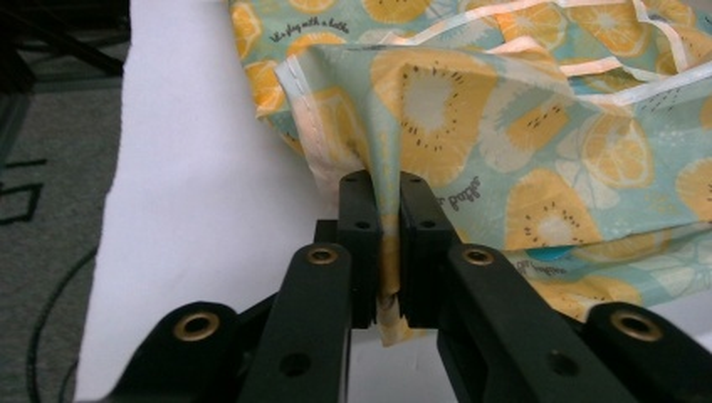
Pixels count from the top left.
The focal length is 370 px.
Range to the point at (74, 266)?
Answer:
Roughly 0.825 m.
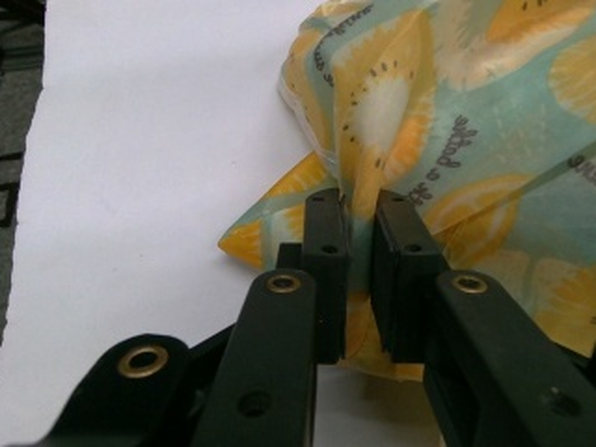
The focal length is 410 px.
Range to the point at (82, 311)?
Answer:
Roughly 0.128 m.
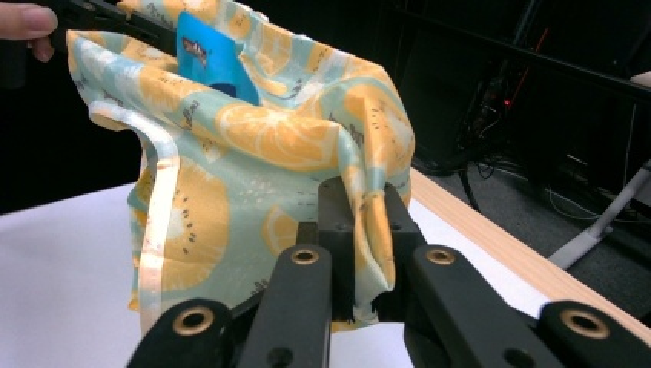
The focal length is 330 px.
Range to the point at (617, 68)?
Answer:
Roughly 1.177 m.
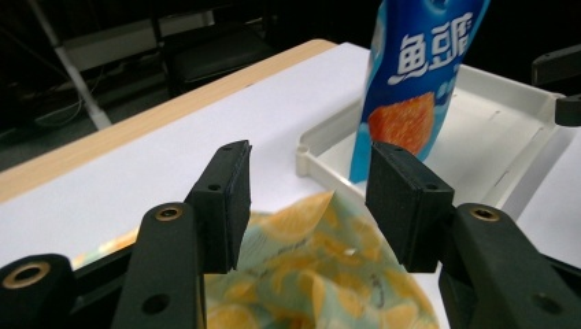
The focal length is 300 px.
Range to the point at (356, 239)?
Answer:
Roughly 0.206 m.
